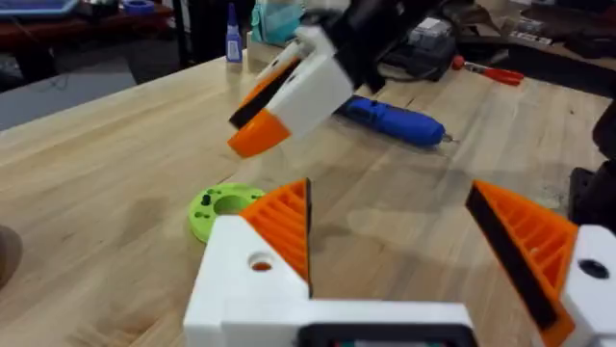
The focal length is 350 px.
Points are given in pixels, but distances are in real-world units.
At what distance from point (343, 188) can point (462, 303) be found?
19.0cm

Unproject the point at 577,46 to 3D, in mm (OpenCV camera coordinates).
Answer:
(904, -431, 1161)

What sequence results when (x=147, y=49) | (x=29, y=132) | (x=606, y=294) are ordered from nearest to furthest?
(x=606, y=294) → (x=29, y=132) → (x=147, y=49)

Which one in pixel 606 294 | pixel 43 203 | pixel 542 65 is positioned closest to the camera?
pixel 606 294

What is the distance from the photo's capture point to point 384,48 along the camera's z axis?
0.265m

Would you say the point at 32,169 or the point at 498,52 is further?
the point at 498,52

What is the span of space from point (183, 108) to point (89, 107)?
0.148m

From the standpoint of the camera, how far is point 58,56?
1.509m

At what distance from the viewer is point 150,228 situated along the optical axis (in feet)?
1.240

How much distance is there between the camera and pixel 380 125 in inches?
22.02

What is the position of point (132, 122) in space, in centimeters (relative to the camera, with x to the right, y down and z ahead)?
(-26.9, -8.4, 54.5)

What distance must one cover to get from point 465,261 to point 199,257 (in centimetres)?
27.9

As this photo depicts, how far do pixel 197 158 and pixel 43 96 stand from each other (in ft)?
3.787

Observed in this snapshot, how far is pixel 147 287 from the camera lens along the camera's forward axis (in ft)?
1.055

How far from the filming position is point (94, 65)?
151.8 centimetres

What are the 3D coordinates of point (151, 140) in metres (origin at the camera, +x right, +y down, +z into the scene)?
(-0.225, -0.054, 0.513)

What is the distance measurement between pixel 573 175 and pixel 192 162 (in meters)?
0.536

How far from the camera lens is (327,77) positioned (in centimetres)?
24.6

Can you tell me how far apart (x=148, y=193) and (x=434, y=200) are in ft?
1.169

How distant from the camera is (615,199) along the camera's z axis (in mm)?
389

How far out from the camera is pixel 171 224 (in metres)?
0.385

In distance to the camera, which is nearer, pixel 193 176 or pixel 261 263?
pixel 261 263

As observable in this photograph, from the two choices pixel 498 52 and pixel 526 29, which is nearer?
pixel 498 52
